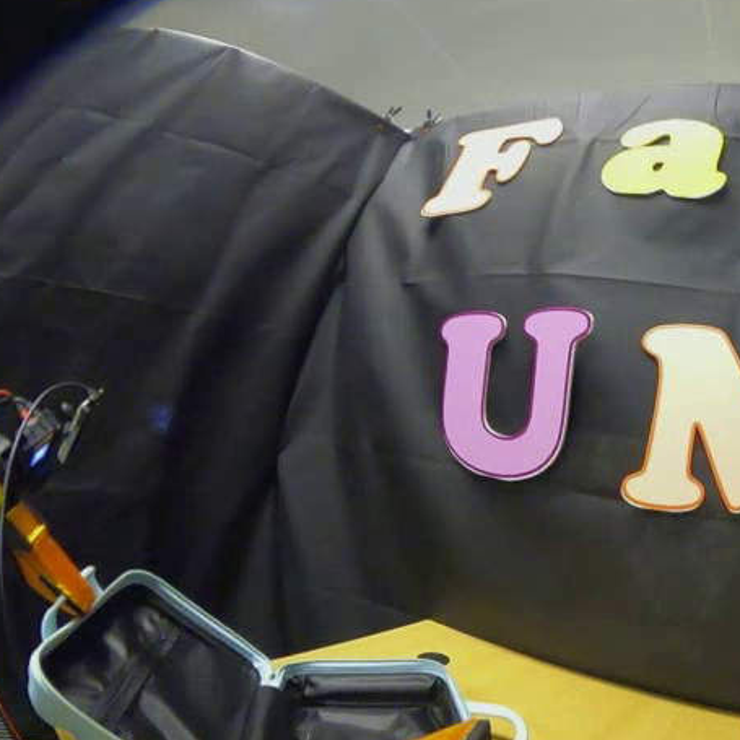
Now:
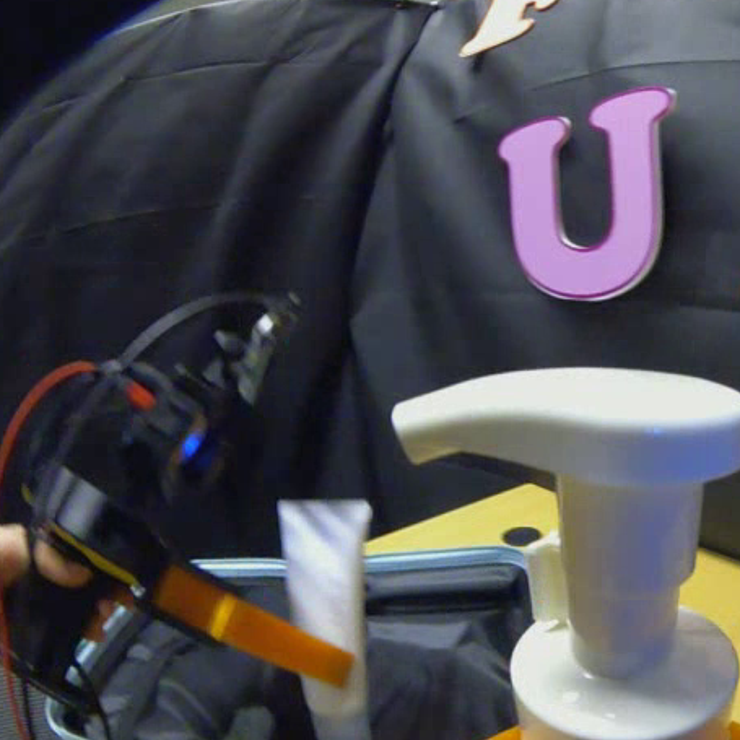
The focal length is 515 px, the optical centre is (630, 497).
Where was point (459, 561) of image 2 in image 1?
[385, 670]
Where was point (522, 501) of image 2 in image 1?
[425, 632]
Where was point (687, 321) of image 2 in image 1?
[575, 503]
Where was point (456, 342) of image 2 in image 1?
[376, 495]
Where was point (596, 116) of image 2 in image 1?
[528, 324]
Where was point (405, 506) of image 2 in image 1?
[312, 632]
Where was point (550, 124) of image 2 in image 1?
[489, 319]
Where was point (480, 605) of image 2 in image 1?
[406, 703]
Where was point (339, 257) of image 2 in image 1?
[280, 391]
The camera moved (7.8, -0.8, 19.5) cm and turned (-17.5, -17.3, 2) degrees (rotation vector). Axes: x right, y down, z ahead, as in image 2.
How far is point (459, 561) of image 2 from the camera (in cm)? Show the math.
In image 1: (385, 670)
Lens distortion: too large to triangulate
Estimated depth ~ 49.6 cm
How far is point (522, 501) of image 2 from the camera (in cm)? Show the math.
In image 1: (425, 632)
Lens distortion: too large to triangulate
Estimated depth ~ 76.6 cm
